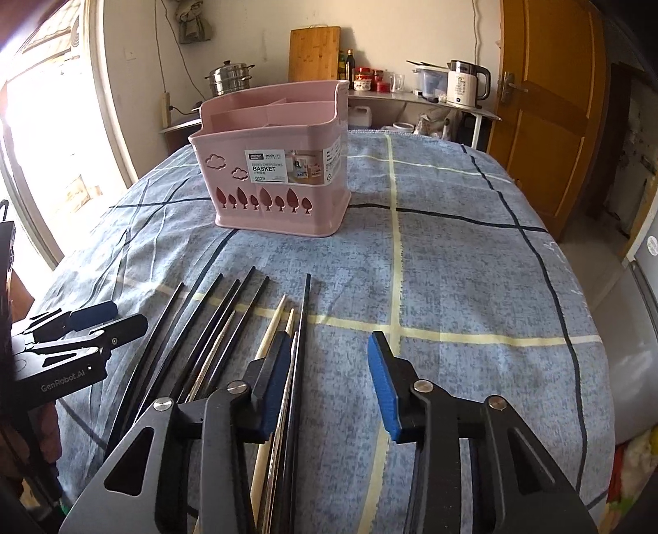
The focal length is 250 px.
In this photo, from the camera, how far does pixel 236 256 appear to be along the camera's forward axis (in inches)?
8.97

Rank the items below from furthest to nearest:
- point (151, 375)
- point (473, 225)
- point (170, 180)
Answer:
point (170, 180), point (473, 225), point (151, 375)

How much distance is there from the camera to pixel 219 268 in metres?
0.218

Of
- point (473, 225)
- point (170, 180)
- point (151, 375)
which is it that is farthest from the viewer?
point (170, 180)

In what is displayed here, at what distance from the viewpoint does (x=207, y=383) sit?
0.146 m

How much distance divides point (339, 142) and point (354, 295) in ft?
0.453

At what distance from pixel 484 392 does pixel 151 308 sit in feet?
0.901

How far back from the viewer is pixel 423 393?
0.072 meters

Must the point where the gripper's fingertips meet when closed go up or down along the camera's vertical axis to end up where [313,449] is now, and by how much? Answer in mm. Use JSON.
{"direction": "down", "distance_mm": 61}

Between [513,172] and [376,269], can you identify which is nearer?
[376,269]

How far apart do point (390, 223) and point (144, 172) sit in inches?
60.76

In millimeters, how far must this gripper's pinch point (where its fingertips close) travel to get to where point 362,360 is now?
37

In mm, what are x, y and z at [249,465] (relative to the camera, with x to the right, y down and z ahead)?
(-45, 109, 110)

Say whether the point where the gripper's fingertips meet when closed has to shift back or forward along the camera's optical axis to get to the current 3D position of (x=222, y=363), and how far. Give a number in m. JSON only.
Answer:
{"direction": "forward", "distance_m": 0.027}

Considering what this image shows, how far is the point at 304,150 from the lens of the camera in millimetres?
185

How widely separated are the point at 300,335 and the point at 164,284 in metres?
0.148

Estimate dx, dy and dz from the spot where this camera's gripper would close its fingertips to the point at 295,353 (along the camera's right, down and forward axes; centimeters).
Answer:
(-2.2, 1.4, 3.1)

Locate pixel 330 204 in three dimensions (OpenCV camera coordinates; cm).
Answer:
(0.3, -6.7, 23.2)

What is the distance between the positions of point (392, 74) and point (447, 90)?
0.439 m

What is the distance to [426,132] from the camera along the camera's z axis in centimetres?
123.2

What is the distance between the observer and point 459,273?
0.197 m

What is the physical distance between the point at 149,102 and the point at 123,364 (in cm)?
158.8

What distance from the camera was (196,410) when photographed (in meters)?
0.068

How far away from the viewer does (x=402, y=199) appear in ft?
0.926

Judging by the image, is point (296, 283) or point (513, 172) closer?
point (296, 283)

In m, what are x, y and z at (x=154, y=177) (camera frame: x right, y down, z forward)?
(-0.373, -0.214, 0.424)

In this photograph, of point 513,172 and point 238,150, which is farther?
point 513,172
